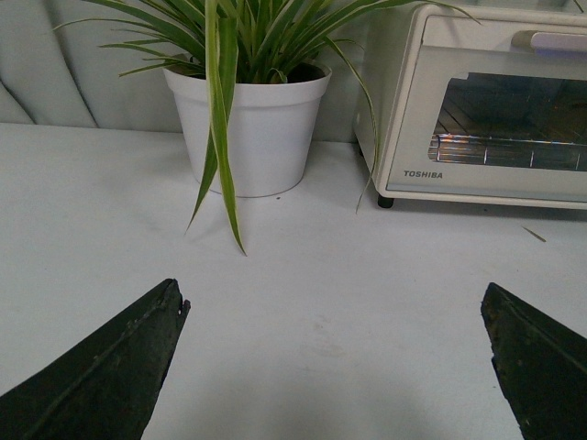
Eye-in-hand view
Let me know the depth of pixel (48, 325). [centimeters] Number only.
25.7
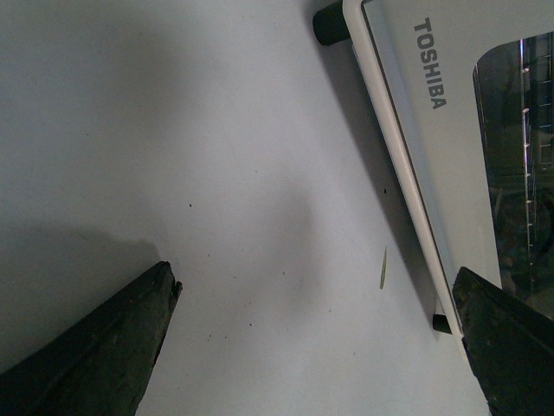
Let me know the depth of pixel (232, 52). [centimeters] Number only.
12.6
